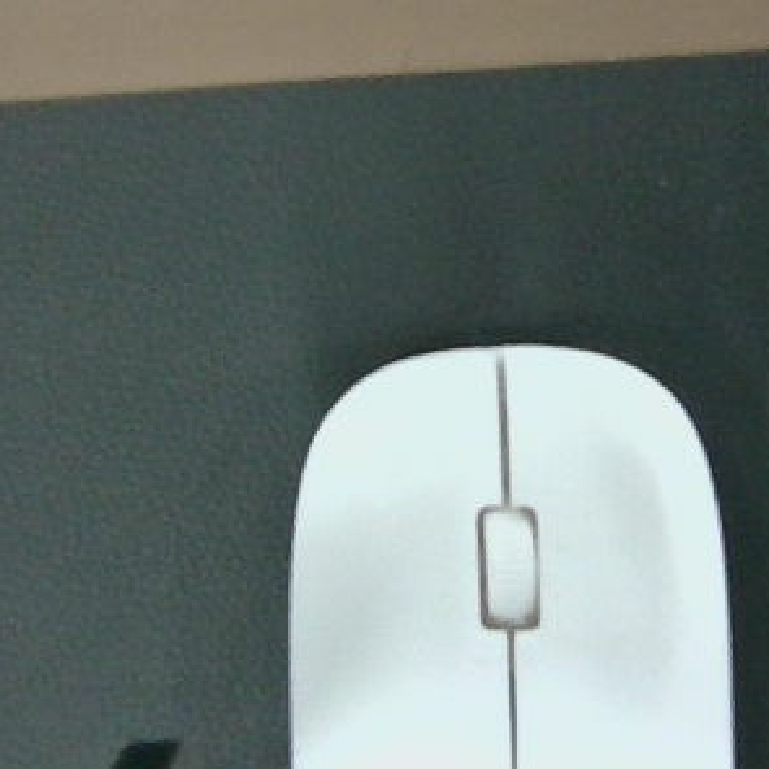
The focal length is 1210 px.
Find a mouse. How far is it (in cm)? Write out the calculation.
Pixel: (510, 637)
Endpoints: (289, 646), (731, 646)
Apparent size = 731 - 289 = 442 px
Actual size ≈ 6.0 cm
Distance from the camera = focal length × actual size / apparent size = 1210 × 6.0 / 442 = 16.4 cm
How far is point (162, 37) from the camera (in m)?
0.171
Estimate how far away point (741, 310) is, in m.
0.175
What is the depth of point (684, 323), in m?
0.175
